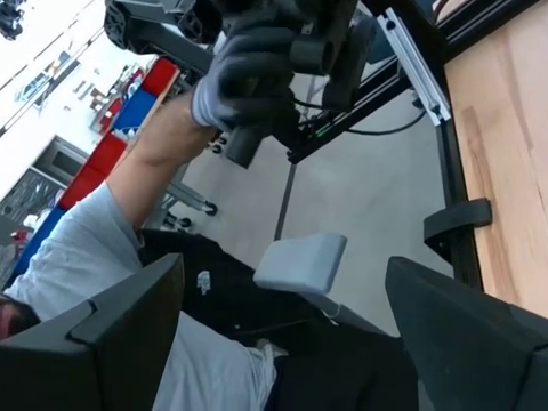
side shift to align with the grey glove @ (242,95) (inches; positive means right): -0.7
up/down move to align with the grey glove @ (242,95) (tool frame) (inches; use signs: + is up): 1.4
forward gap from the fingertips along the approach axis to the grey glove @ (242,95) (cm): 21.5
